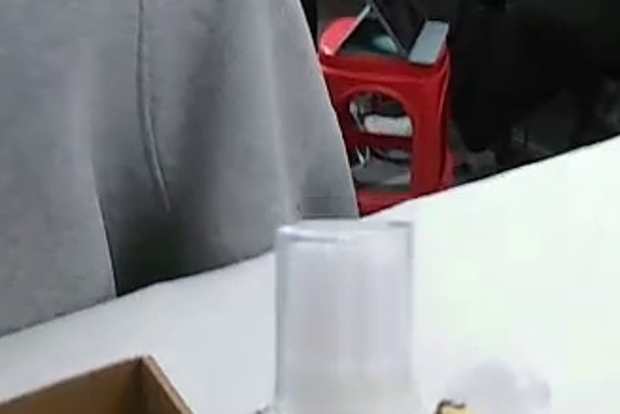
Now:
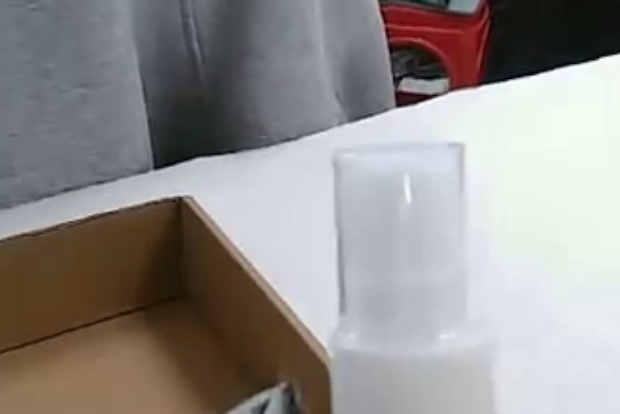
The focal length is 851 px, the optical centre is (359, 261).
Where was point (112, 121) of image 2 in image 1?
[76, 258]
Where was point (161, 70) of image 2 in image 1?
[124, 201]
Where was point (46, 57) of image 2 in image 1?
[10, 208]
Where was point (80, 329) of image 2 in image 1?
out of view
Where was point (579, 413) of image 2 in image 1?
out of view
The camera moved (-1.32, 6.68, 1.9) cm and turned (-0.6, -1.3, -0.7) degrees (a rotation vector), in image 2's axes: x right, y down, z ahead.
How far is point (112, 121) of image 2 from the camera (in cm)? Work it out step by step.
In image 1: (76, 258)
Lens distortion: small
Without the rotation = (76, 258) rotated by (0.6, 1.3, 0.7) degrees = (97, 246)
Shift in y = 246 - 121 = 125 px
Pixels from centre = 246 - 261 = -15 px
Depth = (focal length × move down - pixels from centre × move ahead) / shift = (851 × 6.68 - (-15) × 1.9) / 125 = (5684.68 - (-28.5)) / 125 = 5713.18 / 125 = 45.7 cm
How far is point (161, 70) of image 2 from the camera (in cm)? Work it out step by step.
In image 1: (124, 201)
Lens distortion: small
Without the rotation = (124, 201) rotated by (0.6, 1.3, 0.7) degrees = (145, 190)
Shift in y = 190 - 70 = 120 px
Pixels from centre = 190 - 261 = -71 px
Depth = (focal length × move down - pixels from centre × move ahead) / shift = (851 × 6.68 - (-71) × 1.9) / 120 = (5684.68 - (-134.9)) / 120 = 5819.58 / 120 = 48.5 cm
